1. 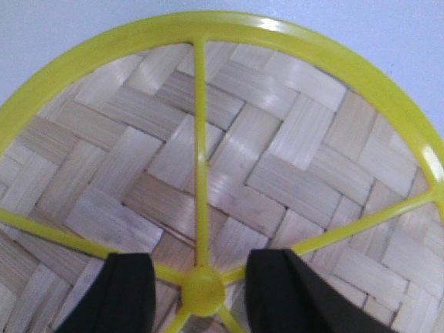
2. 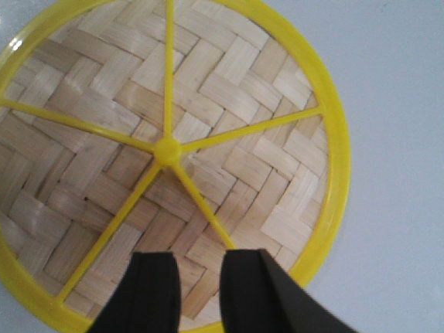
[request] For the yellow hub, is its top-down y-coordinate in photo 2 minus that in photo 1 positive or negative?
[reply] negative
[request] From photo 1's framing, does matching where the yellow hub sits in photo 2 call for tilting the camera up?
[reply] no
